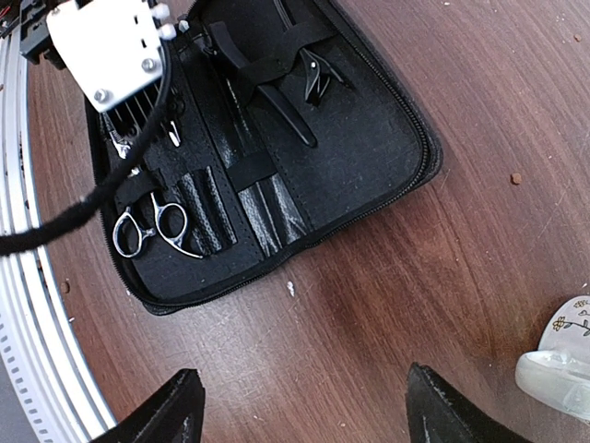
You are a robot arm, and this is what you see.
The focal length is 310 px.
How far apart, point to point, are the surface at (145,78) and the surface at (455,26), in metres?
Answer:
0.245 metres
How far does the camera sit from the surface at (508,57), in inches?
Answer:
8.0 inches
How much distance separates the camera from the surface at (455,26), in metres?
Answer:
0.209 metres
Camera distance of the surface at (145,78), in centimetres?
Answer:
11.5 centimetres
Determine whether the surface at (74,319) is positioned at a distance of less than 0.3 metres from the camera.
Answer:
yes
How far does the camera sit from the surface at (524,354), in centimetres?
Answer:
14.6 centimetres
